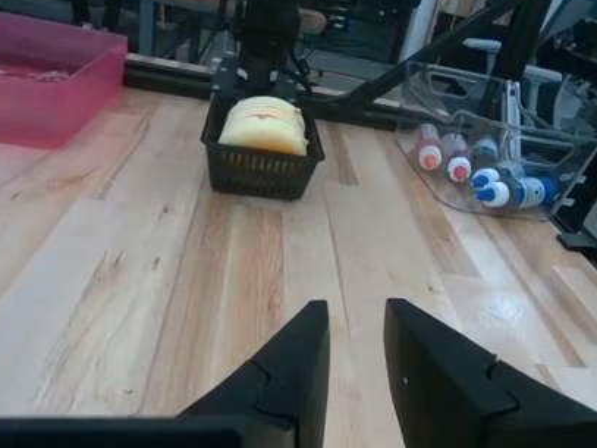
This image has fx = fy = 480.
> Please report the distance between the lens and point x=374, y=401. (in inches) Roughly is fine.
11 in.
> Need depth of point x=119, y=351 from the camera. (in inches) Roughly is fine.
Approximately 11 in.
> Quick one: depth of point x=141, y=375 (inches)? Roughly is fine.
It's 10 in away.
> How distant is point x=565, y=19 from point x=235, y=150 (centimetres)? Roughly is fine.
Estimated: 264 cm.
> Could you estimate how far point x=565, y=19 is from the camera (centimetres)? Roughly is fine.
241 cm or so.
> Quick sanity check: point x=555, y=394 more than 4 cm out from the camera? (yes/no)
yes
